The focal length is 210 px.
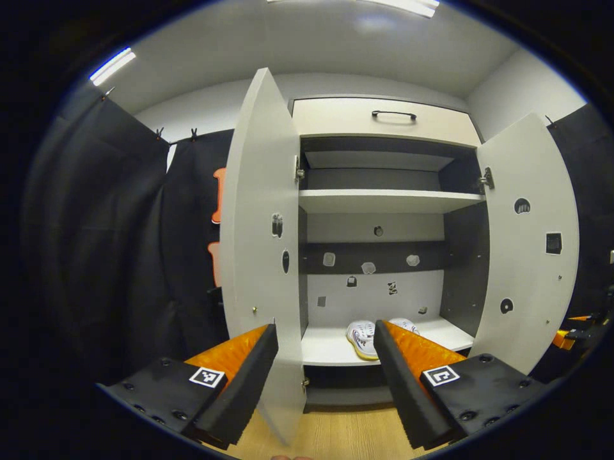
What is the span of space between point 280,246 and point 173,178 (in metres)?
1.01

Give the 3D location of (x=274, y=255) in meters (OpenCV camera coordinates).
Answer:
(-0.045, 0.039, 0.278)

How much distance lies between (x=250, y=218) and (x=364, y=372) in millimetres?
722

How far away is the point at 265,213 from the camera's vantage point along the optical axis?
9.80 inches

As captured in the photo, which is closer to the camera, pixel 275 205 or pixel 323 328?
pixel 275 205

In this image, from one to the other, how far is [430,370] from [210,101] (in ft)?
5.91

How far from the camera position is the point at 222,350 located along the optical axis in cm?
9.4

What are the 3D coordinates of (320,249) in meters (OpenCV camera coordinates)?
(0.048, 0.079, 0.722)

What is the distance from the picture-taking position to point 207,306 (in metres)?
0.86

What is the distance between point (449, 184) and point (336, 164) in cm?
42.3

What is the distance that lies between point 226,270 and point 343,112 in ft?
1.69

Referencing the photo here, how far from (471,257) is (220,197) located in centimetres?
104.7

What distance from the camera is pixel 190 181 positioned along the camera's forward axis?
0.94m

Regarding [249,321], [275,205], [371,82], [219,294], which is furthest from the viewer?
[371,82]

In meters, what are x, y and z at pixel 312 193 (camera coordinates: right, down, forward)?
(0.012, -0.099, 0.475)

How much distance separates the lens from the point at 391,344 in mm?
98

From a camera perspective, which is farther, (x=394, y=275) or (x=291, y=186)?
(x=394, y=275)

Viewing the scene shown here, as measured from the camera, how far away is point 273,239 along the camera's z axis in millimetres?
276

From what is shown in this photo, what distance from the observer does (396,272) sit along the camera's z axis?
0.68 metres

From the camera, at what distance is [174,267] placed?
2.763 ft

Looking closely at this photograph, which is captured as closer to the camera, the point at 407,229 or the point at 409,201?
the point at 409,201

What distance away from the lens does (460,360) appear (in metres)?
0.06

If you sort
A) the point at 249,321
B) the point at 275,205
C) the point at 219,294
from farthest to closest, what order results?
the point at 219,294
the point at 275,205
the point at 249,321
